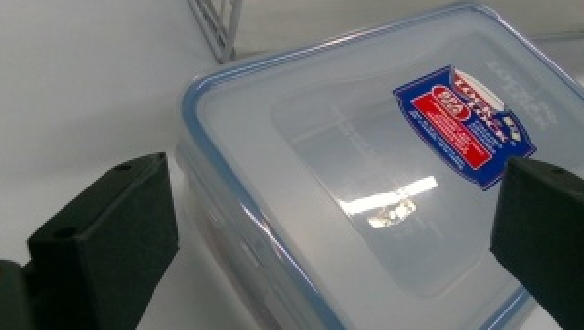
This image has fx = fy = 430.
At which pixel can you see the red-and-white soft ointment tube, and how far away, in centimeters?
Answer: I don't see any red-and-white soft ointment tube in this image.
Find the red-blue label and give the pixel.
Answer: (463, 125)
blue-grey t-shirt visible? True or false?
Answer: false
